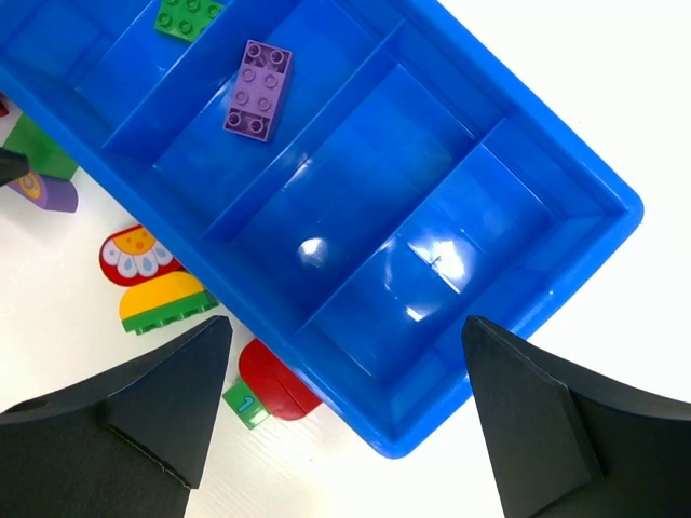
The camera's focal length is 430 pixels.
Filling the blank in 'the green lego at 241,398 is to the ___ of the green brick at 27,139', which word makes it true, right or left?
right
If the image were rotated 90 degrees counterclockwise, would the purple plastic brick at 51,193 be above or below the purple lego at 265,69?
below
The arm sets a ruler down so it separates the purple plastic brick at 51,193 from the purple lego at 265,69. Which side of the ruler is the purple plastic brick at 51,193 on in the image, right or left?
left
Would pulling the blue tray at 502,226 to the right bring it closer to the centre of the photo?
no
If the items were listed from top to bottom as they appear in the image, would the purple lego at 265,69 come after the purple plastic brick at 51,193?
no
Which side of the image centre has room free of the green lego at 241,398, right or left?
right
